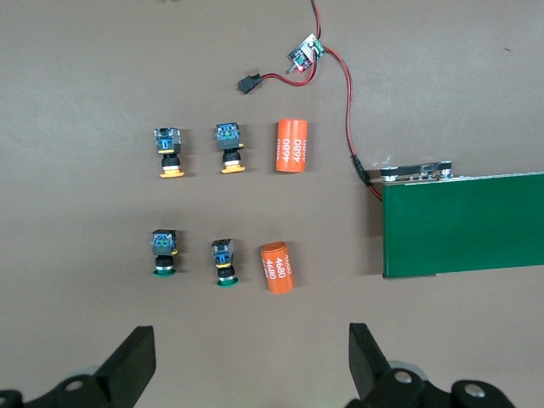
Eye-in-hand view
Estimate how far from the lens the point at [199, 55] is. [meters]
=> Maybe 0.525 meters.
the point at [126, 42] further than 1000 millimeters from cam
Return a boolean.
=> False
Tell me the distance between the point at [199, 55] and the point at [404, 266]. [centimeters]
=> Just about 47.0 centimeters.
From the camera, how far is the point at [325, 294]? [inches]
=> 23.8 inches.
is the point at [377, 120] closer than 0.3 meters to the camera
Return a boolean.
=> False
